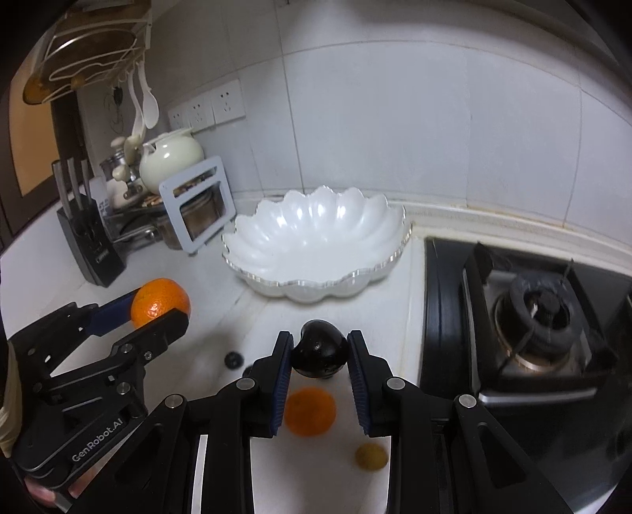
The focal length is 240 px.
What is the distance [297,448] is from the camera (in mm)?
175

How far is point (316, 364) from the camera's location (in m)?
0.107

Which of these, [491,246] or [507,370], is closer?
[507,370]

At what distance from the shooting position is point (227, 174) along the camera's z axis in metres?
0.542

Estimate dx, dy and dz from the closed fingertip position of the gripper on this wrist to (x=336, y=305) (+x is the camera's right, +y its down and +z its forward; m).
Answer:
(0.020, 0.009, 0.184)

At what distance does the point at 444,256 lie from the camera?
35.8 cm

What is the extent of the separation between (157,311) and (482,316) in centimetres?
28.1

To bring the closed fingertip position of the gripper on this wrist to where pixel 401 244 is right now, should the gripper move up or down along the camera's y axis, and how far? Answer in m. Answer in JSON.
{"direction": "up", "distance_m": 0.069}

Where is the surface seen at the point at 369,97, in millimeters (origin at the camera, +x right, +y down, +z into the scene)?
(87, -302, 341)

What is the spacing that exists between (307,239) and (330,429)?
32.5 cm

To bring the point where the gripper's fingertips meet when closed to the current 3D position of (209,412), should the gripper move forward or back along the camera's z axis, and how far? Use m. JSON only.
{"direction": "back", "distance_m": 0.065}

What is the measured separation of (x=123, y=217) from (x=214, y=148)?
39.3cm

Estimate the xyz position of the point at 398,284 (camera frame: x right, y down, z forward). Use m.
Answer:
(0.111, 0.018, 0.329)

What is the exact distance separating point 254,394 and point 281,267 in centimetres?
31.4

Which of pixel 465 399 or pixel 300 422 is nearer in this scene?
pixel 465 399

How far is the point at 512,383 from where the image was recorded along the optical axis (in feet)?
0.478

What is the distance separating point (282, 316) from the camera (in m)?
0.308

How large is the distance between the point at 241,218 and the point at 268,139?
0.640 feet

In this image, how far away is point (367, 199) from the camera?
0.430 m

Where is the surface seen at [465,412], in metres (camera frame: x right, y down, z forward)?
(0.044, 0.043, 0.055)

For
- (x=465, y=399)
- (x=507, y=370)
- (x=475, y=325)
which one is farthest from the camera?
(x=475, y=325)

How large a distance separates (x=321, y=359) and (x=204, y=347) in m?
0.234

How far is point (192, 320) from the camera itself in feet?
1.046

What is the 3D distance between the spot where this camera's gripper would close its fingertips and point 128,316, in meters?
0.135

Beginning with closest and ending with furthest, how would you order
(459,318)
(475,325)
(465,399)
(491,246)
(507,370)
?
1. (465,399)
2. (507,370)
3. (475,325)
4. (459,318)
5. (491,246)

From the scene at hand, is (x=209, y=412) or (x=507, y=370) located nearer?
(x=209, y=412)

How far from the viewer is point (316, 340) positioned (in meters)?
0.110
